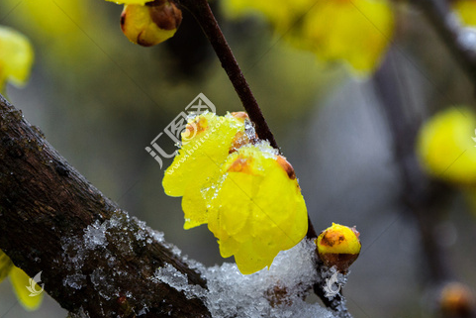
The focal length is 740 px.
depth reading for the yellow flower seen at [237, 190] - 103 mm.
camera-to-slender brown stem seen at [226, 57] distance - 109 mm.
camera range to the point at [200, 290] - 113 mm.
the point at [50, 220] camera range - 109 mm.
